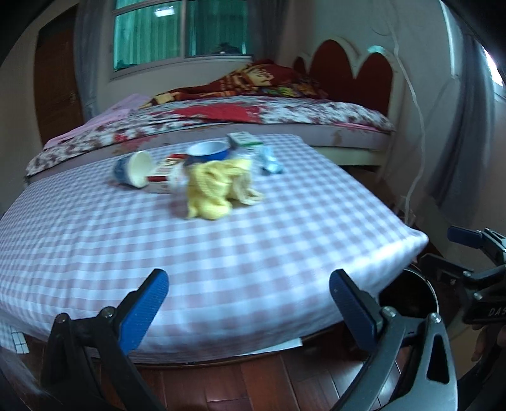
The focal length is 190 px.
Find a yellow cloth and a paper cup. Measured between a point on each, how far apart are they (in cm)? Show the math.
Yellow cloth: pixel (215, 181), depth ≈ 23.2 cm
Paper cup: pixel (132, 168), depth ≈ 31.4 cm
Offset in the image plane ≈ 18.5 cm
Depth offset = 31.4 − 23.2 = 8.2 cm
Distance = √(offset in the image plane² + depth offset²) = √(18.5² + 8.2²) = 20.2 cm
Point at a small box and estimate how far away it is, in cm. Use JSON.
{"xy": [166, 176], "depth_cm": 30.4}
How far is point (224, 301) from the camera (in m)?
0.172
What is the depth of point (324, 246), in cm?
22.3
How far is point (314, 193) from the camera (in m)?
0.315
